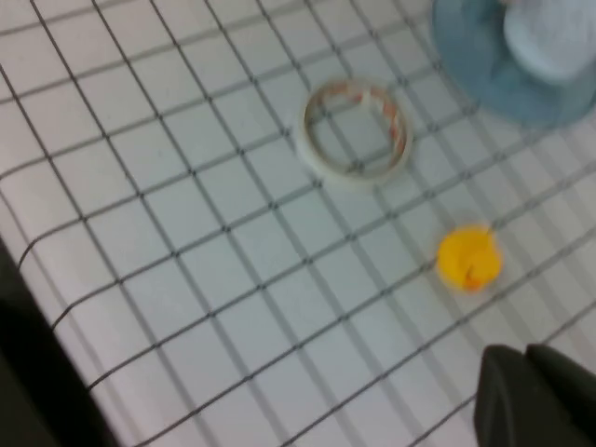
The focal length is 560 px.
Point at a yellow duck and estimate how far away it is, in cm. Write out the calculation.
Position in the image: (468, 258)
Edge pixels: (457, 229), (479, 290)
Size in pixels = √((479 − 457)² + (290 − 229)²) = 65 px
True size ≈ 4.7 cm
Distance = focal length × true size ÷ size in pixels = 560 × 4.7 ÷ 65 = 40.5 cm
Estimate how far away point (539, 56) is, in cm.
47.2
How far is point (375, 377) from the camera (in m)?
0.38
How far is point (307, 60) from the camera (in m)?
0.44
